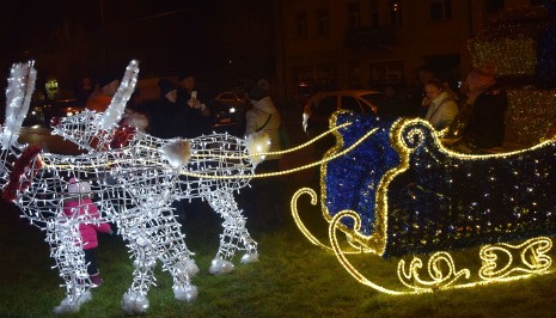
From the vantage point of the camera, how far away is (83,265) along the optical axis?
234 inches

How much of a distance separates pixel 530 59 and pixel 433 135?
2397mm

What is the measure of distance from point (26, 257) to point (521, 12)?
589 centimetres

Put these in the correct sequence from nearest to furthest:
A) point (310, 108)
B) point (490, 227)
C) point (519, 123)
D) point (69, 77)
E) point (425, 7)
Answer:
point (490, 227)
point (519, 123)
point (310, 108)
point (425, 7)
point (69, 77)

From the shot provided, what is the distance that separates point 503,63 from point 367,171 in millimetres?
2388

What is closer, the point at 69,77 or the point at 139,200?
the point at 139,200

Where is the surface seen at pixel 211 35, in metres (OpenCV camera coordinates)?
(-4.65, -8.63, 49.29)

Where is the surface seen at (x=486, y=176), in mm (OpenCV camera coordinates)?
(1615, 135, 5411)

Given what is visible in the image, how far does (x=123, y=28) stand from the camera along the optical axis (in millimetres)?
47932

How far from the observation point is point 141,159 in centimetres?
546

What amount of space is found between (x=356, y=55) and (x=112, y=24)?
19756 mm

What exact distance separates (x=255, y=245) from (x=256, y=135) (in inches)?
50.5

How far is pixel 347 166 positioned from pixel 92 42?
4456 centimetres

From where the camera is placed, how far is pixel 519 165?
5.50 m

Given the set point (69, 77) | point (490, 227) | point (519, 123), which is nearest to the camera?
point (490, 227)

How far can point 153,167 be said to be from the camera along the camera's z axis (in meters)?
5.62

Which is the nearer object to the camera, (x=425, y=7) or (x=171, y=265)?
(x=171, y=265)

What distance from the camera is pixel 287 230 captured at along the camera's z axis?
832cm

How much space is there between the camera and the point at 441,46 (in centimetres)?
3143

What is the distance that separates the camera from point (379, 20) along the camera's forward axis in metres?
34.2

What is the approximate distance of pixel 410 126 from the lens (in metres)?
5.04

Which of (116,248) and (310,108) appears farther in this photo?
(310,108)

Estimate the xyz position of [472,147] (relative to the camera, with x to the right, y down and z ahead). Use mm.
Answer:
(1699, -99, 6082)
